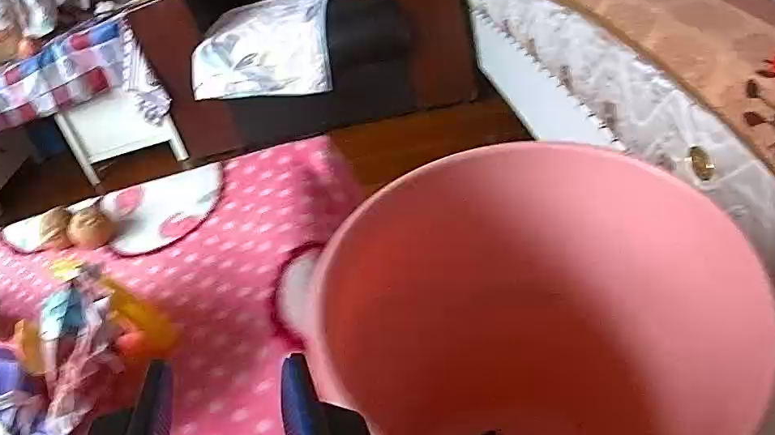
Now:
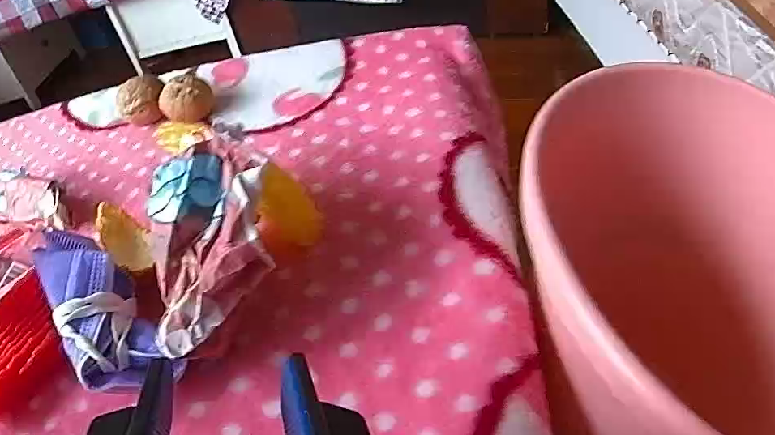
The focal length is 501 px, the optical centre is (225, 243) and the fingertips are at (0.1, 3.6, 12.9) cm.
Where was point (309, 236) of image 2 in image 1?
[167, 342]
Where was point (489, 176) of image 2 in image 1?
[313, 280]
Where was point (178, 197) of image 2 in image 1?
[60, 320]
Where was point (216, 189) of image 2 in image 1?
[83, 313]
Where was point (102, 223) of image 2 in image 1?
[21, 337]
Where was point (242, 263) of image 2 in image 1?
[96, 368]
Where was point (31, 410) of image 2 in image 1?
out of view
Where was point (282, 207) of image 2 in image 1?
[140, 323]
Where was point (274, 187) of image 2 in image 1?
[129, 308]
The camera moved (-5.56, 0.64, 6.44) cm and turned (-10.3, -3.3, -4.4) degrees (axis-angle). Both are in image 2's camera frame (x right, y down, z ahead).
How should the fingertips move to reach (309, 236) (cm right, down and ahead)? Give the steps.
Match in image 1: (167, 342)
Lens distortion: small
With the camera's turn undone = (167, 342) rotated by (10.3, 3.3, 4.4) degrees = (193, 247)
Shift in x = 193 - 309 = -116 px
Pixels from centre = 193 - 225 = -32 px
Depth = (focal length * move right - pixels from centre * move ahead) / shift = (501 * (-5.56) - (-32) * 6.44) / (-116) = (-2785.56 - (-206.08)) / (-116) = -2579.48 / (-116) = 22.2 cm
Right of the camera = (x - centre x) * depth / focal length = (309 - 225) * 22.2 / 501 = 3.7 cm
Down from the camera = (y - centre y) * depth / focal length = (236 - 243) * 22.2 / 501 = -0.3 cm
From the fingertips = (right, down, depth) - fingertips = (3.7, -0.3, 22.2) - (0.1, 3.6, 12.9) = (3.6, -3.9, 9.3) cm
Would the fingertips close on that exact spot? no
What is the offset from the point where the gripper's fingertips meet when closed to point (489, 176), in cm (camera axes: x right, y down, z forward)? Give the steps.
Match in image 1: (313, 280)
Lens distortion: too large to triangulate
Estimated depth: about 20.1 cm
Right of the camera: about 11.8 cm
Down from the camera: about -3.0 cm
From the fingertips = (right, down, depth) - fingertips = (11.8, -3.0, 20.1) - (0.1, 3.6, 12.9) = (11.7, -6.6, 7.2) cm
Would the fingertips close on that exact spot? no
